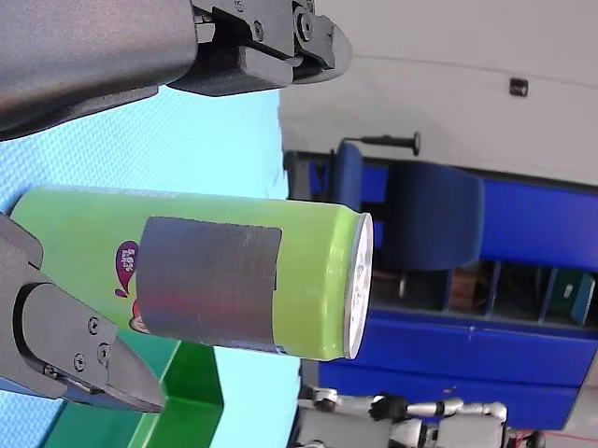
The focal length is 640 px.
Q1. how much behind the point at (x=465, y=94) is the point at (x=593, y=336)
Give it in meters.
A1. approx. 0.49m

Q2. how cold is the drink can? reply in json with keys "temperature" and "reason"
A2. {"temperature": null, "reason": "can't tell the can's temperature from a photo"}

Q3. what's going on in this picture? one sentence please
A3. a lime green drink can with a grey patch on its side lies near the dark gripper fingers over a light blue surface, with a green bin below and a blue chair and shelves in the background.

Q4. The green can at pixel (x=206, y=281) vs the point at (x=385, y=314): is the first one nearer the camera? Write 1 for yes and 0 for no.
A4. 1

